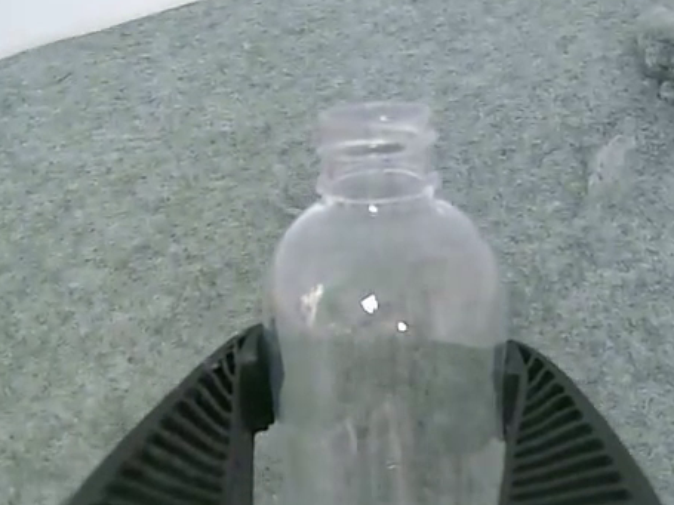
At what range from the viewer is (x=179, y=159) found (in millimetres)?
348

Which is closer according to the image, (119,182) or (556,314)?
(556,314)

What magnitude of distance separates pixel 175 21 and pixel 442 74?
6.65 inches

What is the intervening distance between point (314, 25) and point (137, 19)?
11.0 cm

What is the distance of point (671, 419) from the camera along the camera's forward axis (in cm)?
24.2

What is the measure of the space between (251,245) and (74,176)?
0.346ft

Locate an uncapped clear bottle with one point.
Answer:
(384, 292)

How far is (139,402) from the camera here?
27.7 cm

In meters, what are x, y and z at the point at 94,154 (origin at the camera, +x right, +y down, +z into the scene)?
(-0.125, -0.051, 0.356)

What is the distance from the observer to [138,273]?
1.019ft

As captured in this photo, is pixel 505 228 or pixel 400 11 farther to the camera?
pixel 400 11

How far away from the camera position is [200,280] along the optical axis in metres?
0.304

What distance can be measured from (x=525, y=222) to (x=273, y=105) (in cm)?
15.2

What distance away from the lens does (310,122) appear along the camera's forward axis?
1.160 ft

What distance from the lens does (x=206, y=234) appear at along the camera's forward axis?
318 millimetres

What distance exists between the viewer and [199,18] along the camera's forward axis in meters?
0.412

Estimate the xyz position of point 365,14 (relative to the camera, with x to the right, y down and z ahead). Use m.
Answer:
(0.017, -0.146, 0.401)

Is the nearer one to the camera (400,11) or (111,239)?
(111,239)
